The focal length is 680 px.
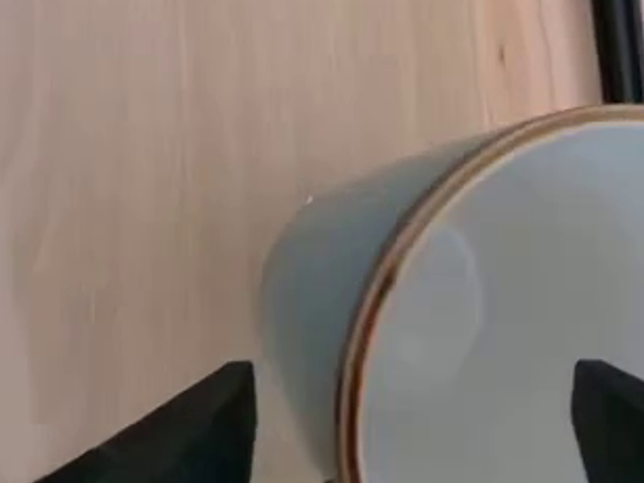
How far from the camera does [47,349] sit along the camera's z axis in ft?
0.647

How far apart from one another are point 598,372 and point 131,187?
0.475 ft

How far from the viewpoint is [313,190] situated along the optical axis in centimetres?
21.5

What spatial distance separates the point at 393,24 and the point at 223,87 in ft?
0.191

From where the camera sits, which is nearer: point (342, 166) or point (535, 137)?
point (535, 137)

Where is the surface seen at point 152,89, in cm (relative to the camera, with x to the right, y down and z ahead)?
(-4.9, -4.4, 20.1)

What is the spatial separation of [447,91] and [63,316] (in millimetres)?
138

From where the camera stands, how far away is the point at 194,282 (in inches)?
8.17

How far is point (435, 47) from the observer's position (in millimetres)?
223

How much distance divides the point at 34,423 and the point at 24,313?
32 millimetres

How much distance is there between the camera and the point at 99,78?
19.7 cm

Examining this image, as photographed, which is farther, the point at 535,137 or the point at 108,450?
the point at 535,137

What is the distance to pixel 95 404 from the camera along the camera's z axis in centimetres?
20.1

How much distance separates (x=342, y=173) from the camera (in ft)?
0.714

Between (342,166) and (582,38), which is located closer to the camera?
(342,166)

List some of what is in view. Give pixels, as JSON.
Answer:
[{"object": "upright white mug", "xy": [573, 337]}]

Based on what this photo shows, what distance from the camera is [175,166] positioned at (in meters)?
0.204

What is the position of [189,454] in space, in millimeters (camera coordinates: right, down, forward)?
(-14, 23, 74)
